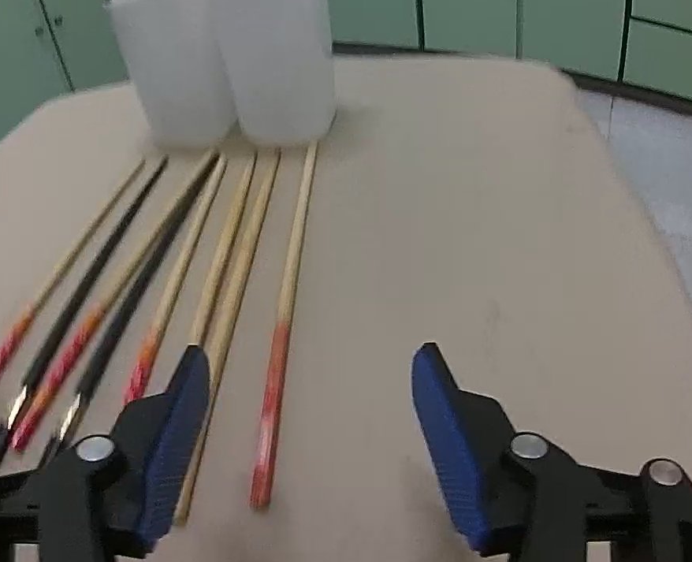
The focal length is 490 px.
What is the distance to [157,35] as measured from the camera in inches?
10.48

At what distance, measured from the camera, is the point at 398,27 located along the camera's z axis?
5.253 ft

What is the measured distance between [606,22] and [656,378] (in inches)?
58.96

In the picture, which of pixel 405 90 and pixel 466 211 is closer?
pixel 466 211

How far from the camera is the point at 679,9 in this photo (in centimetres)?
102.9

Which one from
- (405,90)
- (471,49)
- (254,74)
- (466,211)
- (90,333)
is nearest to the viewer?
(90,333)

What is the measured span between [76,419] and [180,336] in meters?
0.062

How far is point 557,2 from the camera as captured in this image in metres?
1.240

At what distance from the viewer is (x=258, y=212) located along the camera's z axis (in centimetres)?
26.5

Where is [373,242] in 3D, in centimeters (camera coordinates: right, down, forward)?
(1.4, -1.9, 24.1)

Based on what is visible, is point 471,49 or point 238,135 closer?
point 238,135

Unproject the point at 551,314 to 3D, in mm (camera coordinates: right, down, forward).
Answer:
(89, 16, 197)

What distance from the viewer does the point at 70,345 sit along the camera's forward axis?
206 millimetres

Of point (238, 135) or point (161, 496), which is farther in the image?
point (238, 135)

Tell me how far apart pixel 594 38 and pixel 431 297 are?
1505 mm

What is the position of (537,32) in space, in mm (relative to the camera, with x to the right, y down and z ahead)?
(650, -794, 1352)

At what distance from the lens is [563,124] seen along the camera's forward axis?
1.001 ft

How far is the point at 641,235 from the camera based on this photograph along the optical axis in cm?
22.1

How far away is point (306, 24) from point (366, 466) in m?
0.242

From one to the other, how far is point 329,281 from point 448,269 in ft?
0.184

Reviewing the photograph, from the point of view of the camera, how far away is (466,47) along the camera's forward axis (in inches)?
60.08

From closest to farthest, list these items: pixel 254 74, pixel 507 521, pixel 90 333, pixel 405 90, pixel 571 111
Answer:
pixel 507 521
pixel 90 333
pixel 254 74
pixel 571 111
pixel 405 90

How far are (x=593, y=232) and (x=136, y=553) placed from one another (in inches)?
9.43
